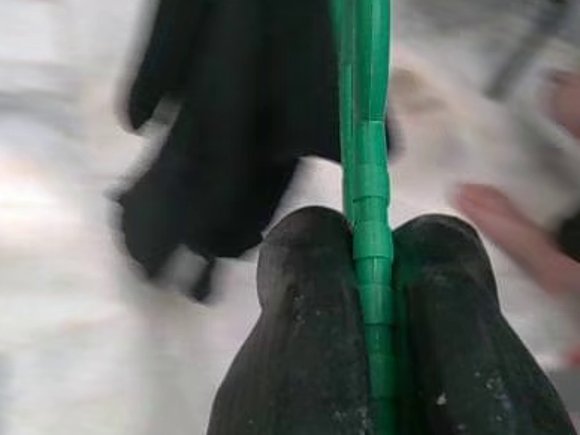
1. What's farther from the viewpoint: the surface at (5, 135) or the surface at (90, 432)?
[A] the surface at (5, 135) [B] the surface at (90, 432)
A
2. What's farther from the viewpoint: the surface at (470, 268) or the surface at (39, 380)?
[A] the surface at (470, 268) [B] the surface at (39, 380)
B
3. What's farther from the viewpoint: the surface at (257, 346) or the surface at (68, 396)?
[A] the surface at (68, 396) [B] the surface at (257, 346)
A
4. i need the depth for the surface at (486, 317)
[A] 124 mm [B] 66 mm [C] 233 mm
B
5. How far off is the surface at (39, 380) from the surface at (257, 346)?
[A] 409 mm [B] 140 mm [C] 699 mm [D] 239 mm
C
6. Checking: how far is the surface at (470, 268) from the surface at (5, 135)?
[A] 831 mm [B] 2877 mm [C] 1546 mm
A
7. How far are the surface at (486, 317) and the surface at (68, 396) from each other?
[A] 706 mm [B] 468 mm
A
